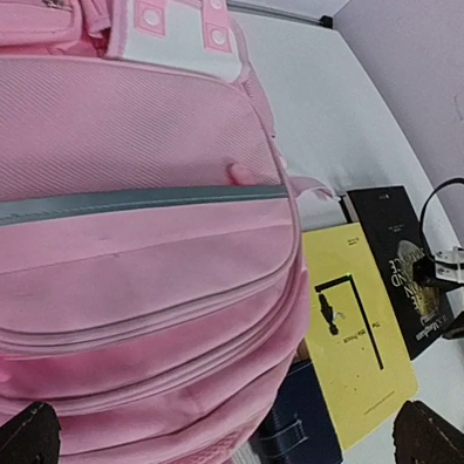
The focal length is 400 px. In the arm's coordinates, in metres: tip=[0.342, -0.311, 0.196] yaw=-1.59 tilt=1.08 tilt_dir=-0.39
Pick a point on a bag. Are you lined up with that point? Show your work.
Bag: pixel (83, 234)
Where the gripper would land if lowered vertically: (117, 424)
Error right in the picture ≈ -0.032 m
Error up in the picture ≈ 0.075 m
Picture right, in the arm's axes = (cos(yaw), sin(yaw)) = (cos(-1.59), sin(-1.59)) = (-0.019, -1.000)
Picture up, in the arm's axes = (-sin(yaw), cos(yaw)) = (1.000, -0.019)
Move = error right · picture right + error up · picture up = -0.032 · (-0.019, -1.000) + 0.075 · (1.000, -0.019) = (0.076, 0.031) m
Target = tip + move = (0.342, -0.311) + (0.076, 0.031) = (0.418, -0.280) m
Length of the move = √(0.076² + 0.031²) = 0.082 m
Lined up (within 0.02 m)? 0.082 ≥ 0.02, so no
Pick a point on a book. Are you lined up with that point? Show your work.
Book: pixel (383, 211)
Where the gripper would land if lowered vertically: (117, 424)
Error right in the picture ≈ 0.336 m
Error up in the picture ≈ 0.257 m
Picture right, in the arm's axes = (cos(yaw), sin(yaw)) = (cos(-1.59), sin(-1.59)) = (-0.019, -1.000)
Picture up, in the arm's axes = (-sin(yaw), cos(yaw)) = (1.000, -0.019)
Move = error right · picture right + error up · picture up = 0.336 · (-0.019, -1.000) + 0.257 · (1.000, -0.019) = (0.251, -0.341) m
Target = tip + move = (0.342, -0.311) + (0.251, -0.341) = (0.593, -0.652) m
Length of the move = √(0.251² + (-0.341)²) = 0.423 m
Lined up (within 0.02 m)? 0.423 ≥ 0.02, so no
